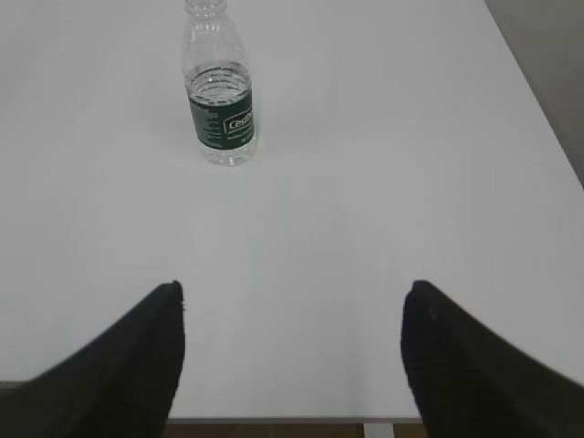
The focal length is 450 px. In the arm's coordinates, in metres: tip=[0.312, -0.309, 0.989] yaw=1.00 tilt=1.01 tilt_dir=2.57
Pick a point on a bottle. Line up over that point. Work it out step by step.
Bottle: at (221, 86)
Spot straight below the gripper: (284, 422)
Error right in the image ≈ -0.053 m
Error up in the image ≈ 0.253 m
Image right, in the arm's axes = (cos(yaw), sin(yaw)) = (cos(1.00), sin(1.00)) = (0.540, 0.841)
Image up, in the arm's axes = (-sin(yaw), cos(yaw)) = (-0.841, 0.540)
Move = error right * image right + error up * image up = -0.053 * (0.540, 0.841) + 0.253 * (-0.841, 0.540) = (-0.241, 0.092) m
Goal = tip + move = (0.312, -0.309) + (-0.241, 0.092) = (0.071, -0.217) m
Length of the move = sqrt((-0.241)^2 + 0.092^2) = 0.258 m
Lined up to begin with (within 0.02 m)? 0.258 >= 0.02, so no
